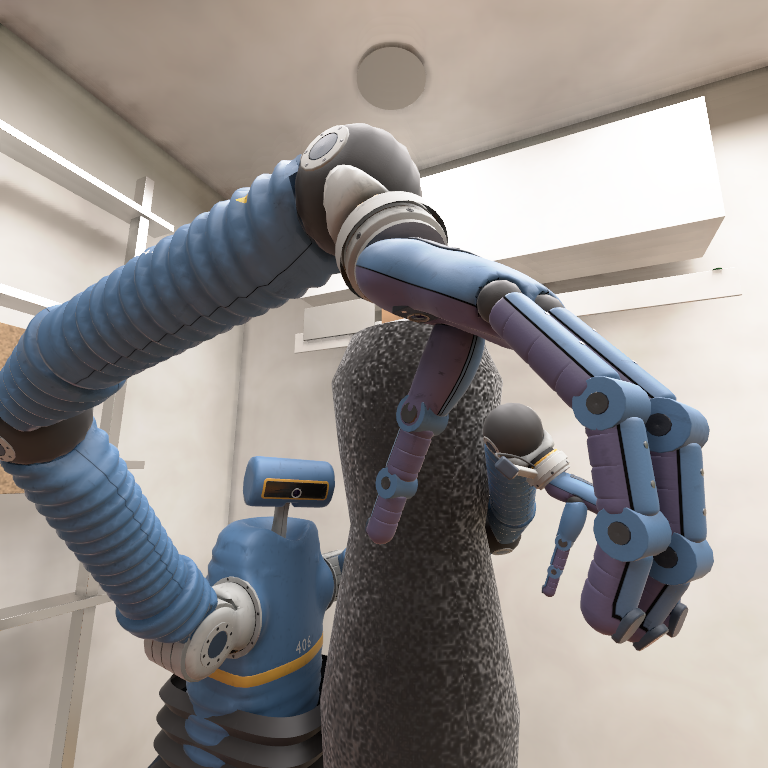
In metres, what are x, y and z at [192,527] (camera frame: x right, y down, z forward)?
(-0.950, 0.712, 2.100)

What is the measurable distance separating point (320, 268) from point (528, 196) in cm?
155.0

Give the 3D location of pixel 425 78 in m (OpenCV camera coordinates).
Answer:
(0.167, -1.231, 1.706)

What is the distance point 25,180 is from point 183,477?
1356 millimetres

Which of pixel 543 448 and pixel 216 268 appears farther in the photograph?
pixel 543 448

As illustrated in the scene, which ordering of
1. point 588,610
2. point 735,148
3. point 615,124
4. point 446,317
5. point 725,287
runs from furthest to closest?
point 735,148, point 615,124, point 725,287, point 446,317, point 588,610

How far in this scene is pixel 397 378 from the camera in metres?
0.776

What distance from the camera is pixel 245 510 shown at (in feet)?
7.476

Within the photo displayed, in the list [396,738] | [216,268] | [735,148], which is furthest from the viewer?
[735,148]

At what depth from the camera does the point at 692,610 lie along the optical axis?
1.431m

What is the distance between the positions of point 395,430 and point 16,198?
171.7 cm

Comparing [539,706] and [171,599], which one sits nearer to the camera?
[171,599]

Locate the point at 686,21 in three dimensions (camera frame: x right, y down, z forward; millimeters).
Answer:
(1071, -1283, 1498)

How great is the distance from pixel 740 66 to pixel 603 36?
604mm

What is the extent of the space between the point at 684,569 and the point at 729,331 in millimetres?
1867

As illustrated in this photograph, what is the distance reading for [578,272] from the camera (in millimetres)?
1694

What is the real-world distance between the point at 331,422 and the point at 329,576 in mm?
1104

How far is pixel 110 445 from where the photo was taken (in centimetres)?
57.8

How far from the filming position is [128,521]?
0.588 m

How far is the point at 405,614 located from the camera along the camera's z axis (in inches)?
28.11

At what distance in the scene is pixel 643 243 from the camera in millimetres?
1479

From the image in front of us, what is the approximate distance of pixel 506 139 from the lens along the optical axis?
2031 mm

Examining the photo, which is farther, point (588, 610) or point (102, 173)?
point (102, 173)
